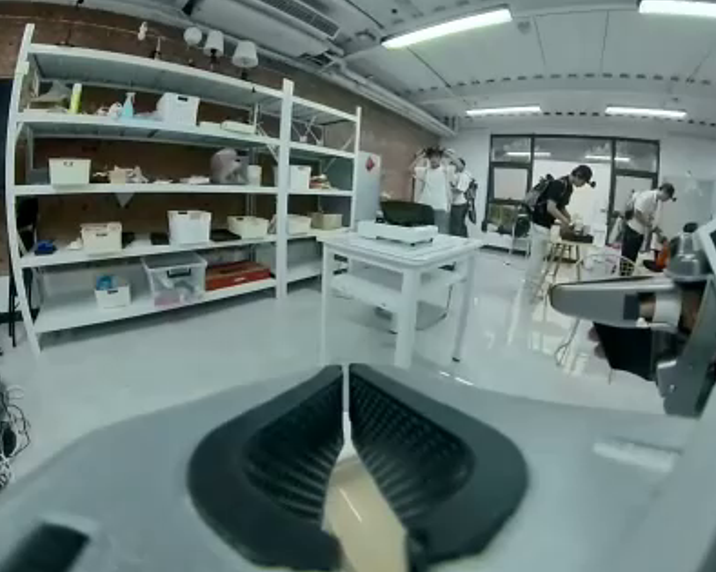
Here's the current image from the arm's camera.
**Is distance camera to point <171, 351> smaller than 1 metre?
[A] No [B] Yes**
[A]

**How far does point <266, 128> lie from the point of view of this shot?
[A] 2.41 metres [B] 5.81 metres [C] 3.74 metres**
[A]

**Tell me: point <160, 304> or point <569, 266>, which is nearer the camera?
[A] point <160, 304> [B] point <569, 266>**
[A]

